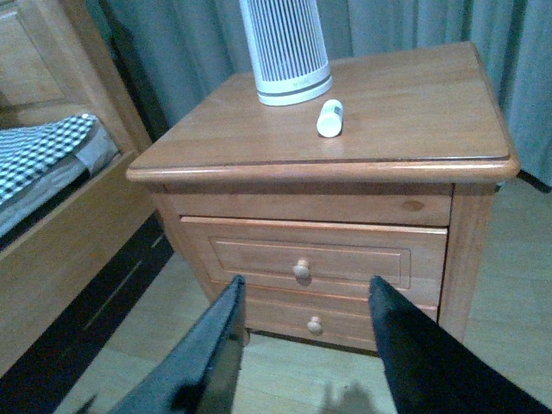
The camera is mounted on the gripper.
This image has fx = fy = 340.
* **distance from camera to the nightstand at (414, 112):** 436 millimeters
* **farther of the spot at pixel (404, 76) and the spot at pixel (399, 270):** the spot at pixel (404, 76)
* **the spot at pixel (175, 25) z distance from camera:** 1091 millimeters
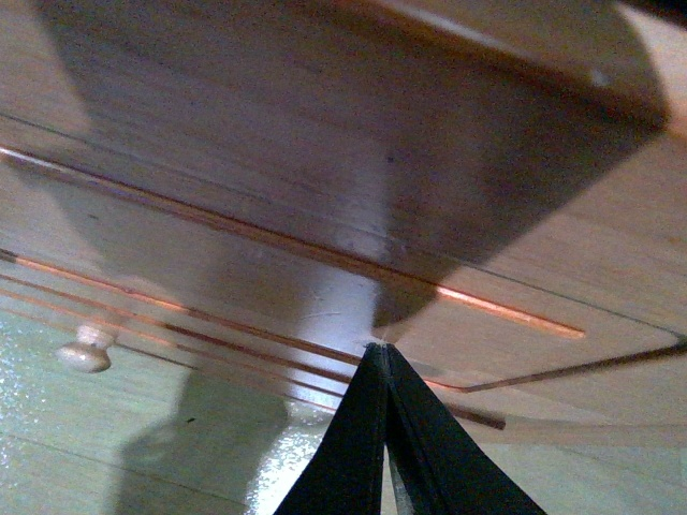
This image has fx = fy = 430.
* **distance from camera to the spot at pixel (374, 296):** 83 millimeters
* **farther of the spot at pixel (600, 179) and the spot at pixel (630, 373):** the spot at pixel (630, 373)
* **the spot at pixel (435, 333) z distance from camera:** 91 millimeters
